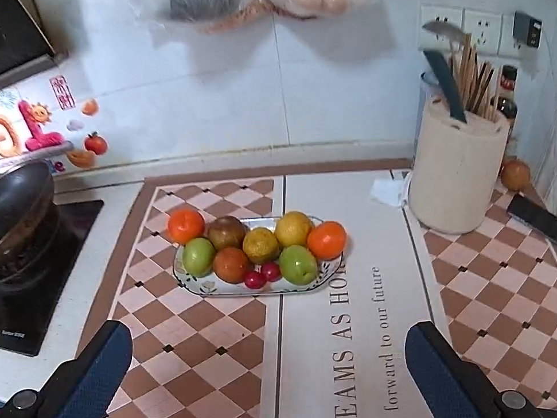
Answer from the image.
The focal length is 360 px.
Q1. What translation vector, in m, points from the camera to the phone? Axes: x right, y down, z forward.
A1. (0.511, -0.031, 0.574)

